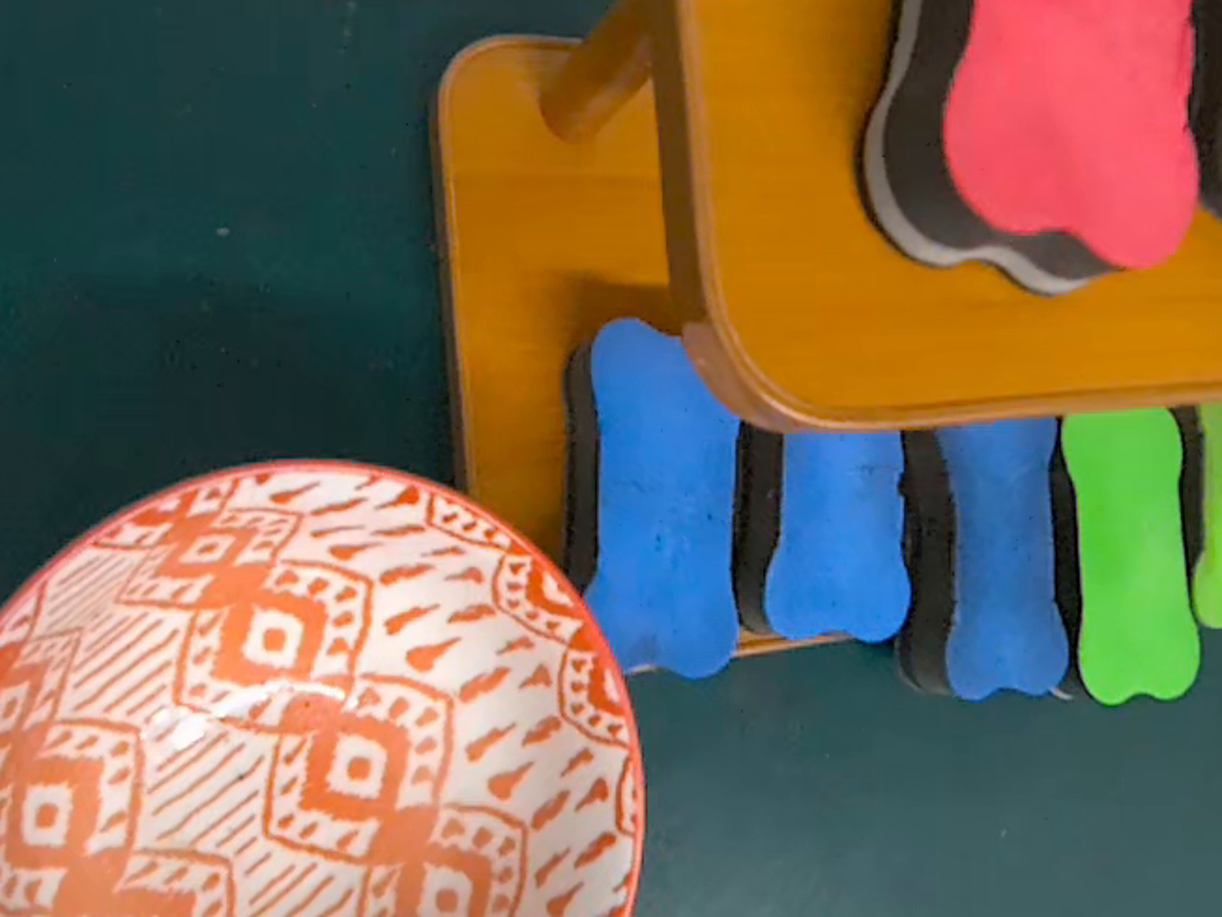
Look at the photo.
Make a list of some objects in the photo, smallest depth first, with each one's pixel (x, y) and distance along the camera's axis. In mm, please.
- blue sponge eraser: [654, 451]; 264 mm
- blue sponge eraser: [820, 551]; 275 mm
- blue sponge eraser: [985, 618]; 291 mm
- green sponge eraser: [1125, 596]; 311 mm

